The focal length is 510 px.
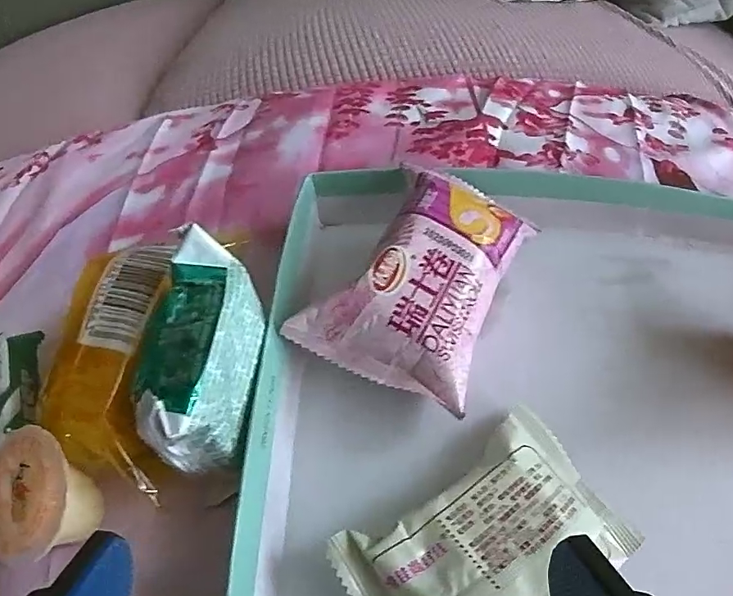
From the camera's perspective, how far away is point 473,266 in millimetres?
175

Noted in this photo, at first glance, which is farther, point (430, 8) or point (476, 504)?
point (430, 8)

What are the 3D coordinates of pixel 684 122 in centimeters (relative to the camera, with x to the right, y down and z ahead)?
(24.0, -14.4, 31.3)

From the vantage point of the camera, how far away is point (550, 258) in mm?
221

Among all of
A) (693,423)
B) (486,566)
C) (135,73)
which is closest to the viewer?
(486,566)

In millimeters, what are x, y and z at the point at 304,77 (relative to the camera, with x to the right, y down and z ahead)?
(-47, -180, 378)

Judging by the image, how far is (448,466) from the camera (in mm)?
161

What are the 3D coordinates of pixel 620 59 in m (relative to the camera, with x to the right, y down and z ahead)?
(0.230, -0.228, 0.384)

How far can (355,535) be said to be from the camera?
132 millimetres

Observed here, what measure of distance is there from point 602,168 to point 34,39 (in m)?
0.910

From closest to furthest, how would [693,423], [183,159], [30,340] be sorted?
[693,423] → [30,340] → [183,159]

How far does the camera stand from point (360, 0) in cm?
47.4

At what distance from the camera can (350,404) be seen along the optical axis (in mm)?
179

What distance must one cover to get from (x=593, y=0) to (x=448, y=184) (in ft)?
1.452

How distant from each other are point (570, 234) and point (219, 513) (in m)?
0.197

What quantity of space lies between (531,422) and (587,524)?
0.041 m

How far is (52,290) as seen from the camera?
23.4cm

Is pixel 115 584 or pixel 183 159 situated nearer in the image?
pixel 115 584

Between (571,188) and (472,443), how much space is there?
0.132 meters

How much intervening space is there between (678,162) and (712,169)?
3.0 cm

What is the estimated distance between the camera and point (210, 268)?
15.9cm

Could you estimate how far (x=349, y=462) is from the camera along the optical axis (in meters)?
0.165
